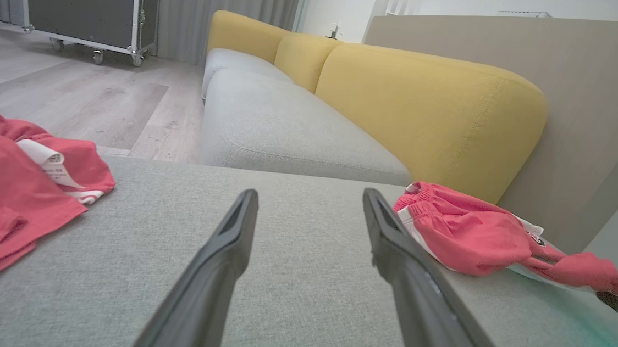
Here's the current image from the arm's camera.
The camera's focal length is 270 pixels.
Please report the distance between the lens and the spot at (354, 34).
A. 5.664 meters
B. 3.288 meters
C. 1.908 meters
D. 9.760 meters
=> C
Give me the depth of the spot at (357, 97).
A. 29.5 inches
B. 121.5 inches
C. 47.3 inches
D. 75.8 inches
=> C
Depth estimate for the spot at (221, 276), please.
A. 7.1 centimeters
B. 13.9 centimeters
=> A
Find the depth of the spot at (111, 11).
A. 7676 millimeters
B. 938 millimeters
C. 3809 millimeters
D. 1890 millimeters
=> D
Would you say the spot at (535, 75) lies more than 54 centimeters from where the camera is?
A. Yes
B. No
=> A
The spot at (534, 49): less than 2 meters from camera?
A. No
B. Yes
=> B
